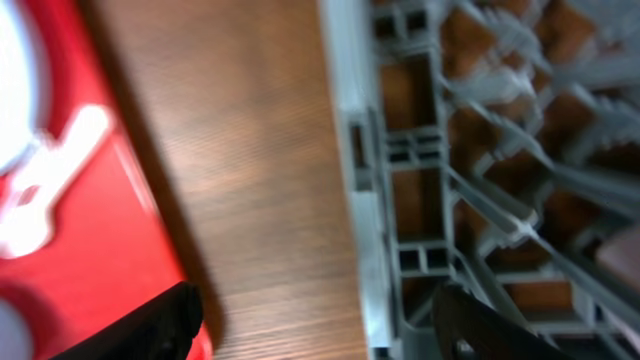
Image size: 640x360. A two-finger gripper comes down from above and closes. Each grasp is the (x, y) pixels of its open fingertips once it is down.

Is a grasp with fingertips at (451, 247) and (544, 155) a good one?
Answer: Yes

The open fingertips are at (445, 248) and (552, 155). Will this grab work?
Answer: Yes

